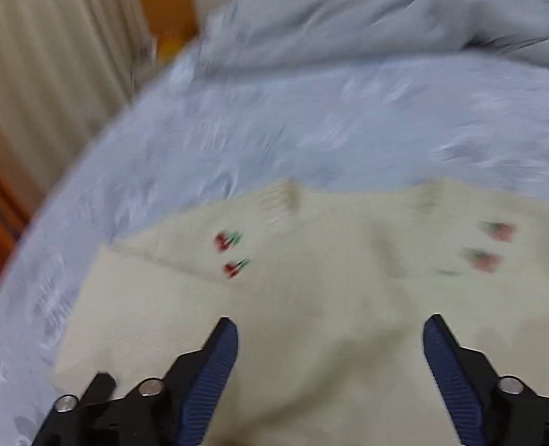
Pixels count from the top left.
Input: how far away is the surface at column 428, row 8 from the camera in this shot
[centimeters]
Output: 53.7 cm
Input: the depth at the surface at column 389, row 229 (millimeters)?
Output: 261 mm
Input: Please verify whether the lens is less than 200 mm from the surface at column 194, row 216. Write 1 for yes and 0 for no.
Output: 0
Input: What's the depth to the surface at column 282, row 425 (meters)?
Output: 0.164 m
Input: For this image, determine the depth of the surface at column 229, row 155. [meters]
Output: 0.422 m
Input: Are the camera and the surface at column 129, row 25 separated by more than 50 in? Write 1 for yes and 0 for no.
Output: 1
